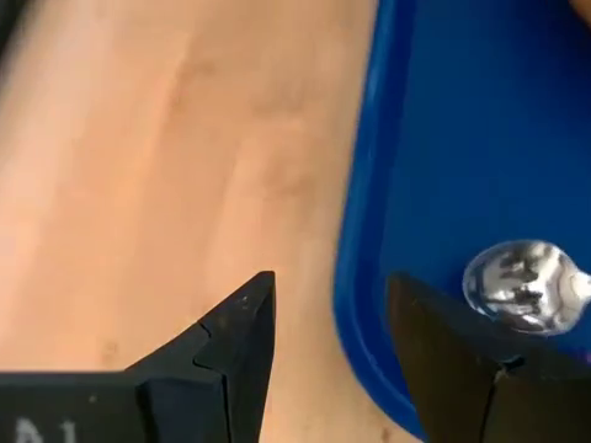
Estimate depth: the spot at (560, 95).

21.1 centimeters.

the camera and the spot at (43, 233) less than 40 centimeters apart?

Yes.

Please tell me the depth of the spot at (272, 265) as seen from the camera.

20.1 centimeters.

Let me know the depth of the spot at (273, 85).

22.8 centimeters.

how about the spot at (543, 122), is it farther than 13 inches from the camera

No.

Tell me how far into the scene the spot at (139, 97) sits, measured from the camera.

23.3 centimeters.

